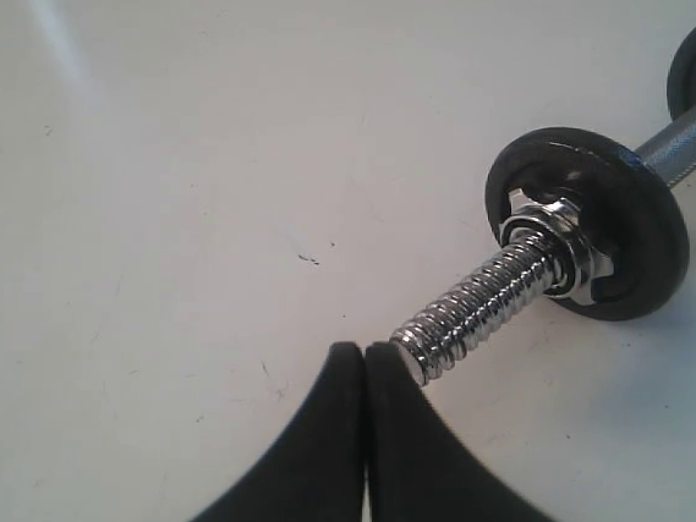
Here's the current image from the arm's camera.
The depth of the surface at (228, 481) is 9.3 inches.
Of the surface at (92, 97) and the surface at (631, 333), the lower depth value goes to the surface at (631, 333).
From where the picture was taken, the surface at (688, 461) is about 8.9 inches away.
